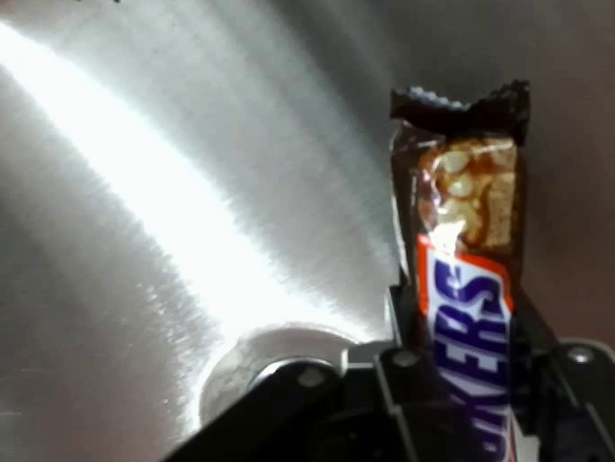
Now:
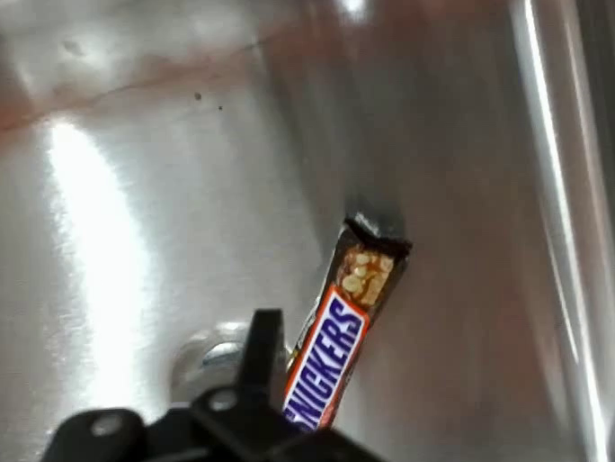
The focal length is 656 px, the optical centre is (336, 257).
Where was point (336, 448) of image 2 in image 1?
on the gripper
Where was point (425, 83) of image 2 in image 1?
out of view
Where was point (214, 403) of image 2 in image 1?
on the gripper
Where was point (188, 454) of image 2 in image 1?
on the gripper
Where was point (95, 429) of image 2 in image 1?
on the gripper
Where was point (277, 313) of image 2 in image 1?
on the gripper
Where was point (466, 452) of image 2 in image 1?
out of view
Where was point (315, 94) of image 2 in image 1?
out of view
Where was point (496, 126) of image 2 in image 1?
out of view
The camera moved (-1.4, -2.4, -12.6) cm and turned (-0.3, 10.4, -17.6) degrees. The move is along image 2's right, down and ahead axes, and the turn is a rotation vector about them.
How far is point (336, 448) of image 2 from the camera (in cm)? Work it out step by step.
Same point in image 1: it moves with the camera, so can't triangulate
Depth ≈ 9.4 cm
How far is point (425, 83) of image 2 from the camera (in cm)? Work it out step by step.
Same point in image 1: out of view, so can't triangulate
Depth ≈ 27.4 cm
